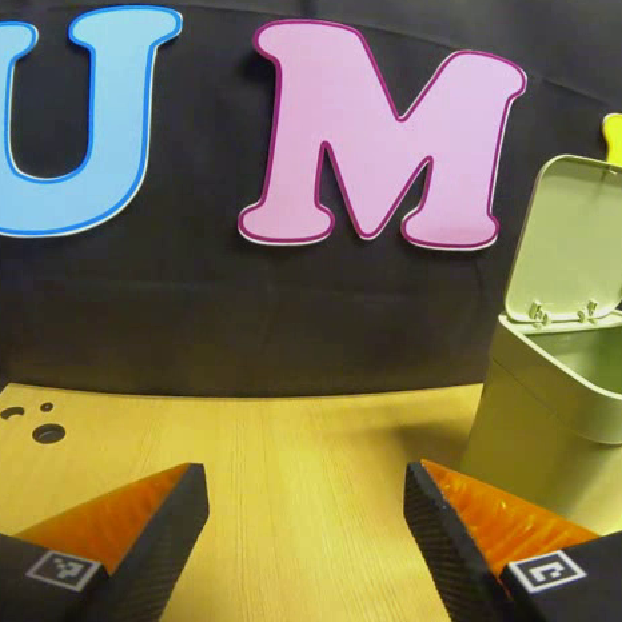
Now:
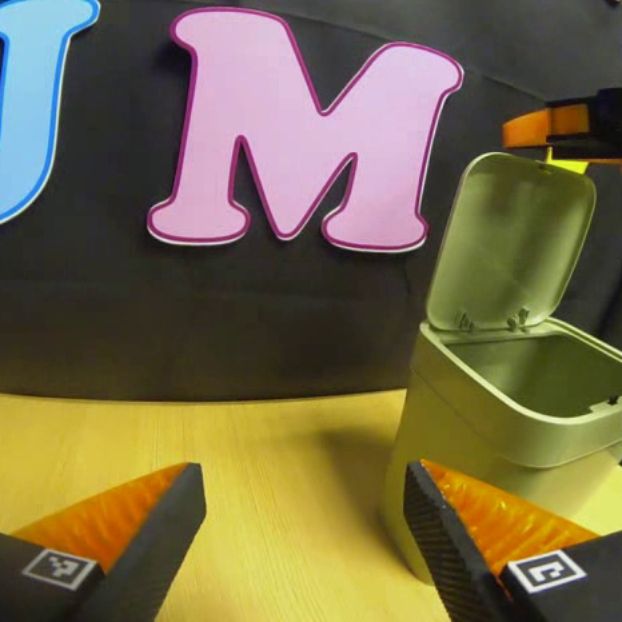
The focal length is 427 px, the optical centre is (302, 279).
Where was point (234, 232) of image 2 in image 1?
[319, 233]
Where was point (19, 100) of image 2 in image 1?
[107, 108]
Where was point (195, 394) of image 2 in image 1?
[276, 390]
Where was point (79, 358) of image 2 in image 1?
[164, 355]
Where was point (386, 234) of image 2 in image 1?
[461, 232]
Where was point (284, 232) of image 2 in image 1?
[367, 232]
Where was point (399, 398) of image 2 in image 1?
[475, 391]
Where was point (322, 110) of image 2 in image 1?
[399, 116]
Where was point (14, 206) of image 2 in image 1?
[107, 209]
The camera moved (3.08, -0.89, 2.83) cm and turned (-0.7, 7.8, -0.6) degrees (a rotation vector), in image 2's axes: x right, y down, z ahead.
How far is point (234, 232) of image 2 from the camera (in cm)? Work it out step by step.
In image 1: (319, 233)
Lens distortion: too large to triangulate
Estimated depth ≈ 48.8 cm
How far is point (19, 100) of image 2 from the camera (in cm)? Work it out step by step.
In image 1: (107, 108)
Lens distortion: too large to triangulate
Estimated depth ≈ 33.9 cm
